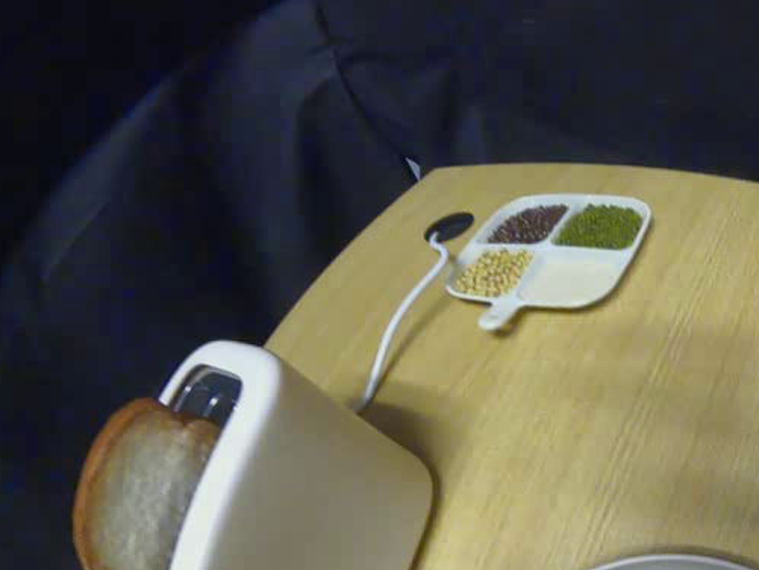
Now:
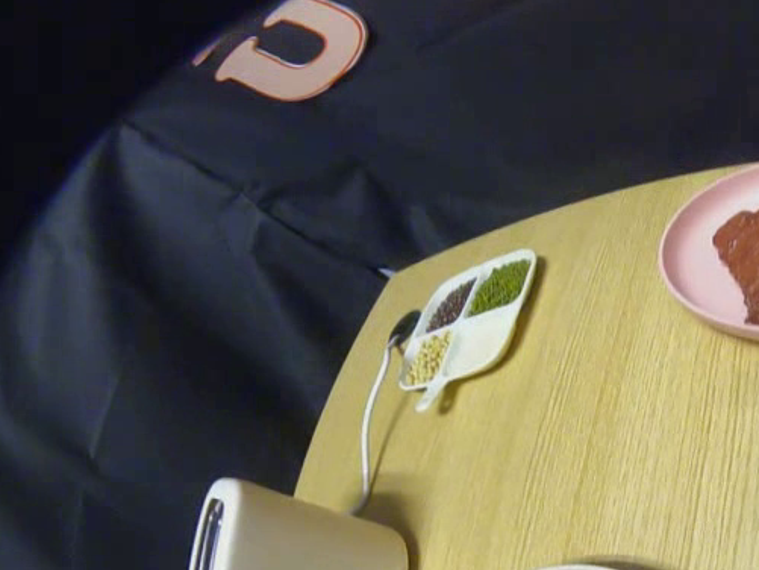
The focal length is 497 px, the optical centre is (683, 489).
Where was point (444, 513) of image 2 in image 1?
[490, 452]
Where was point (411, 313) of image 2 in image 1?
[458, 214]
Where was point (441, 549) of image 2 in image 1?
[480, 494]
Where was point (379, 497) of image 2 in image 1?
[385, 409]
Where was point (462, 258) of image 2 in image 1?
[537, 179]
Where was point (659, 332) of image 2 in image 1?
out of view
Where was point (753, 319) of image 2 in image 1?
out of view
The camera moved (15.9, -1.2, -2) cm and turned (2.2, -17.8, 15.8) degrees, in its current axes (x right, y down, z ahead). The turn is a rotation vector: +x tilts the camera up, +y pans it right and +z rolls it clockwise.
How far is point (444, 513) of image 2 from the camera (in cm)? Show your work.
Match in image 1: (490, 452)
Lens distortion: too large to triangulate
Depth ≈ 36.5 cm
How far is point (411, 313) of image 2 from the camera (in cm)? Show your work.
Match in image 1: (458, 214)
Lens distortion: too large to triangulate
Depth ≈ 51.7 cm
